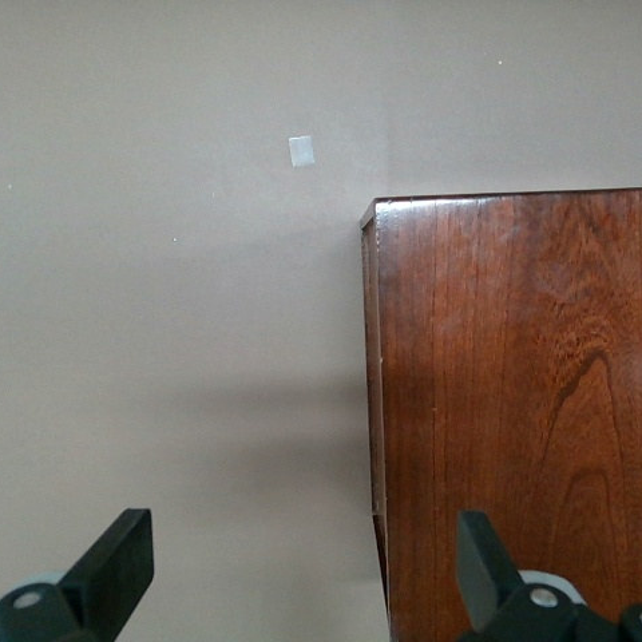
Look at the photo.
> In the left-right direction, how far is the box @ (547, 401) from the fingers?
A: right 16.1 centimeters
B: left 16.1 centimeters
A
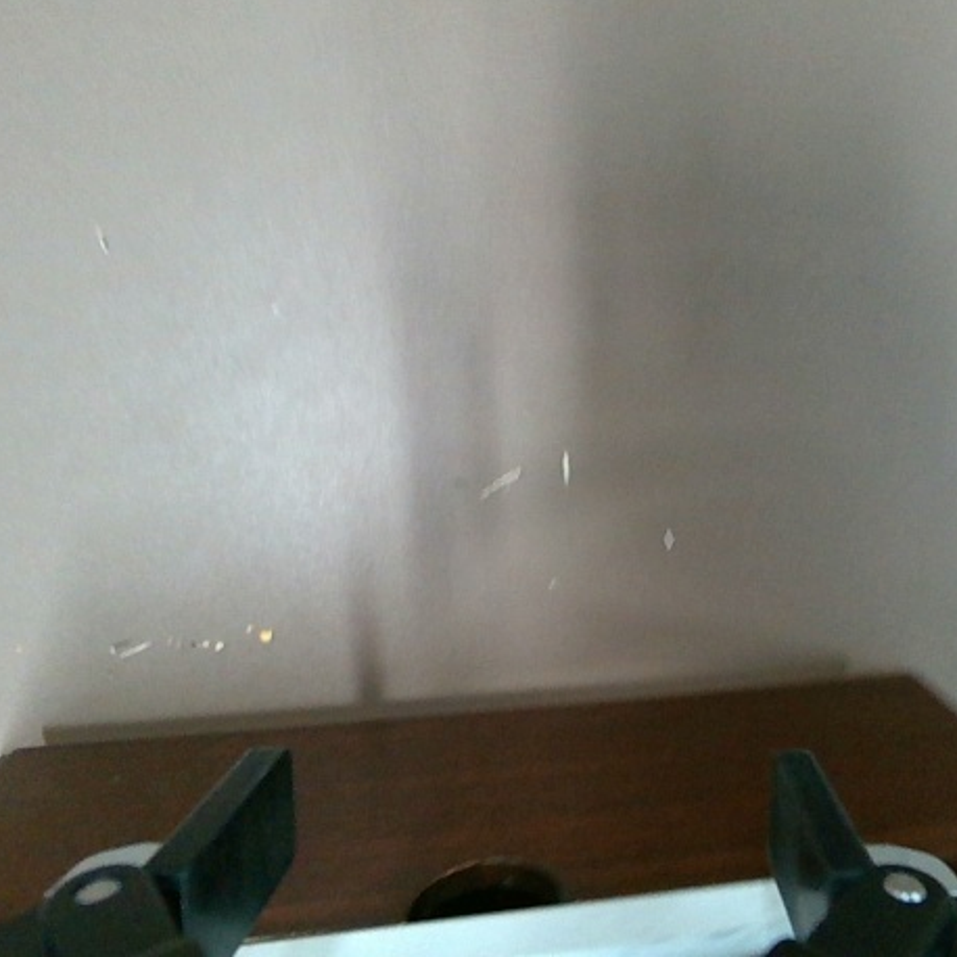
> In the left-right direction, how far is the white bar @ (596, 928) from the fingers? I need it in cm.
Right 1.3 centimeters
